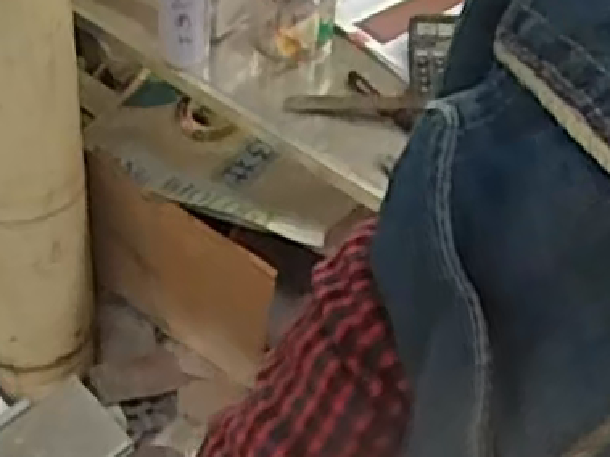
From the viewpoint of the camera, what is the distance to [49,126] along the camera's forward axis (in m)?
1.26

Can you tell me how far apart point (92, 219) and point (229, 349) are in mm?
310

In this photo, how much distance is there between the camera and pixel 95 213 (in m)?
1.47

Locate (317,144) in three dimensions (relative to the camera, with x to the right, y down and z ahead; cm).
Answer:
(1.5, -10.3, 126.1)

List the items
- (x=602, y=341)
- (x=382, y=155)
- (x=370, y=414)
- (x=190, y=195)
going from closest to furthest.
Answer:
(x=602, y=341)
(x=370, y=414)
(x=382, y=155)
(x=190, y=195)

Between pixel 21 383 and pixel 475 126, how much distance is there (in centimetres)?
140.7

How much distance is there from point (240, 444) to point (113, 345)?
1.19 m

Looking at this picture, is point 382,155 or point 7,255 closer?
point 382,155

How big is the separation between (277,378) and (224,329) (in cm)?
116.8

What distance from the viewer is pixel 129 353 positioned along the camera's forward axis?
1591 mm

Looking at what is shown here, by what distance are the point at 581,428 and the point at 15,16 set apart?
41.23 inches

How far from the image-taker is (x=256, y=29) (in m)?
1.37

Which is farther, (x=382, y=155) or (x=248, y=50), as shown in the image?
(x=248, y=50)

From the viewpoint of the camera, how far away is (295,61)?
4.383 feet

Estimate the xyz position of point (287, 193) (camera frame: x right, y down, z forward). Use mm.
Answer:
(-27, -52, 1555)

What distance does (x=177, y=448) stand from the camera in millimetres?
1408

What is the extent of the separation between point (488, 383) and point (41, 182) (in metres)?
1.15

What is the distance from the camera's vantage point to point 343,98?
1.26 meters

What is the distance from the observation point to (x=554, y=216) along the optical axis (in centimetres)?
20.2

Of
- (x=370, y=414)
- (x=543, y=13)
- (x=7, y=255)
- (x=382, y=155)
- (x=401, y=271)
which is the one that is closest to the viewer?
(x=543, y=13)

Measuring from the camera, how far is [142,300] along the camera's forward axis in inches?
61.97

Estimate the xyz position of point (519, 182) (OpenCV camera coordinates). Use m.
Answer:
(0.042, -0.009, 0.210)

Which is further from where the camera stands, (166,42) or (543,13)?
(166,42)
